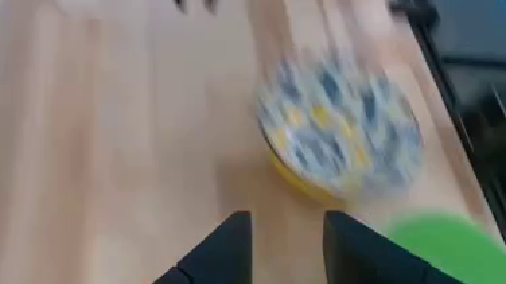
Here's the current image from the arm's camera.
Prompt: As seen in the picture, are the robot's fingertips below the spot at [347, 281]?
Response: no

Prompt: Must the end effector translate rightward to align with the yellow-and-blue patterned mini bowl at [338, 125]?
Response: yes

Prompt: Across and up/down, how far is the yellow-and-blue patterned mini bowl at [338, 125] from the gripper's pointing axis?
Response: 6.0 cm right / 4.2 cm down

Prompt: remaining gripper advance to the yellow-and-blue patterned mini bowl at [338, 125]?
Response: around 24.8 cm

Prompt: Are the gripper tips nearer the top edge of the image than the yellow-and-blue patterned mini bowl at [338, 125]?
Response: no

